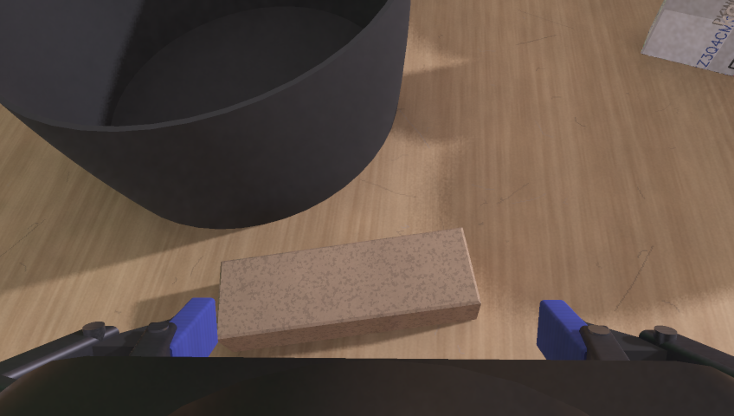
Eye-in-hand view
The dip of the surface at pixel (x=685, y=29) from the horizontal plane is 90°.
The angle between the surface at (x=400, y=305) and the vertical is 90°.
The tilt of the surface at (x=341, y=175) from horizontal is 81°.
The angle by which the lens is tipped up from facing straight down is 32°.
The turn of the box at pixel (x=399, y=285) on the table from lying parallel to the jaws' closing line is 7°.
